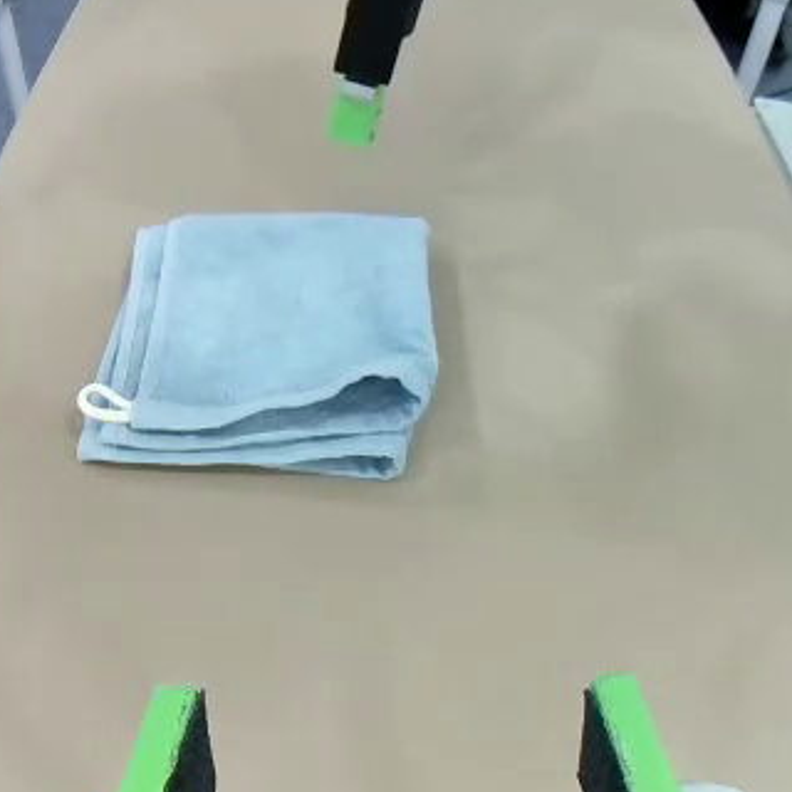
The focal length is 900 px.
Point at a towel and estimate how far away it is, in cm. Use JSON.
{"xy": [275, 340], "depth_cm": 50.6}
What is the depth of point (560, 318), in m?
0.531
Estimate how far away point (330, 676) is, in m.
0.405
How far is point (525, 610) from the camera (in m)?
0.428
